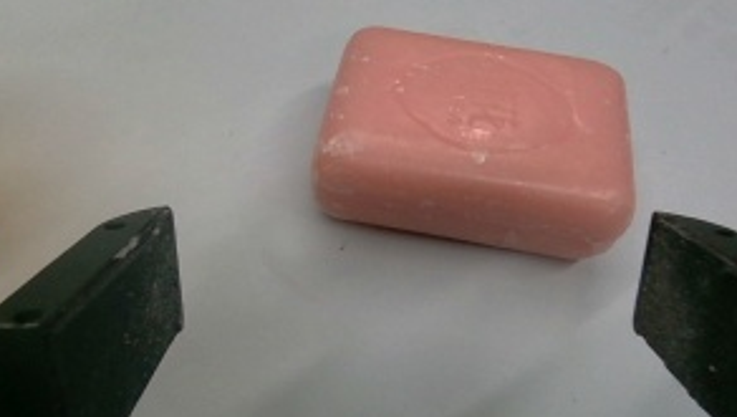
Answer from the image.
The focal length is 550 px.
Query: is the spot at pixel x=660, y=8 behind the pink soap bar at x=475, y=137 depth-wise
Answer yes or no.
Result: Yes
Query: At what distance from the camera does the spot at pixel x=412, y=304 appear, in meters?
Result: 0.136 meters
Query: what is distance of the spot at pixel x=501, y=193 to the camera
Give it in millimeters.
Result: 126 millimeters
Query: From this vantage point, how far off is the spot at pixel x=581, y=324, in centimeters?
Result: 13.6 centimeters
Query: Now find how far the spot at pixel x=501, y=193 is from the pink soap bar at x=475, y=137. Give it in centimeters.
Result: 1.5 centimeters
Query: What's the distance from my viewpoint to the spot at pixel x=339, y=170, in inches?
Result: 5.0 inches
